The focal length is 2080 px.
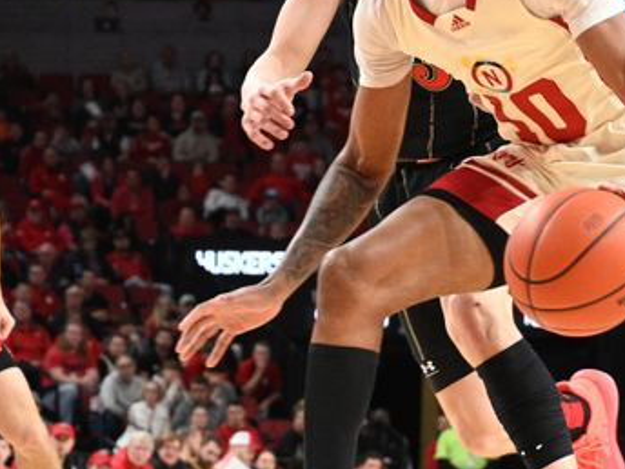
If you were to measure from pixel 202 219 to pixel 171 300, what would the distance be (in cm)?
179

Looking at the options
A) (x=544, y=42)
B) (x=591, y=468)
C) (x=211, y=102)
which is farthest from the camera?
(x=211, y=102)

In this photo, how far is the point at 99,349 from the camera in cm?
1505

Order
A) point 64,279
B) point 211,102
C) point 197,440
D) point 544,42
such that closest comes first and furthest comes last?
point 544,42
point 197,440
point 64,279
point 211,102

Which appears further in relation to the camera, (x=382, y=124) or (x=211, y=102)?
(x=211, y=102)

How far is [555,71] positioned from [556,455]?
1.09 m

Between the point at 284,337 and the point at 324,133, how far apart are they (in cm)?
375

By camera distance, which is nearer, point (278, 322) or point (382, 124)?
point (382, 124)

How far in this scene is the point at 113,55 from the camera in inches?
900

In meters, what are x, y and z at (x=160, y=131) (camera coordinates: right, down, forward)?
(-1.40, -0.95, 19.30)

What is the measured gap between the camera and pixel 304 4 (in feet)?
16.1

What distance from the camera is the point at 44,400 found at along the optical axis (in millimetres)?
14401

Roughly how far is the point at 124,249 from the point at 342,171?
1222 cm

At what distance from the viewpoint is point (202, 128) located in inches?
756

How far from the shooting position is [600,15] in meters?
4.17

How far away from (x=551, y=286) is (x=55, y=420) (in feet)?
35.2

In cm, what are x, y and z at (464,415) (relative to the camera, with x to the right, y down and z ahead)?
(39, 47, 541)

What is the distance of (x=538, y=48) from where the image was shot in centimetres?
438

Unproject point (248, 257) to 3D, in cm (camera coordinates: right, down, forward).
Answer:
(-50, 17, 1611)

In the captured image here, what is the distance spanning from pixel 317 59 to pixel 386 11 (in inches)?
651

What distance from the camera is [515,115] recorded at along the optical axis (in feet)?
15.0

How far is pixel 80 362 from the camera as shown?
14729 millimetres

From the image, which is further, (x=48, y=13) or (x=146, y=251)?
(x=48, y=13)
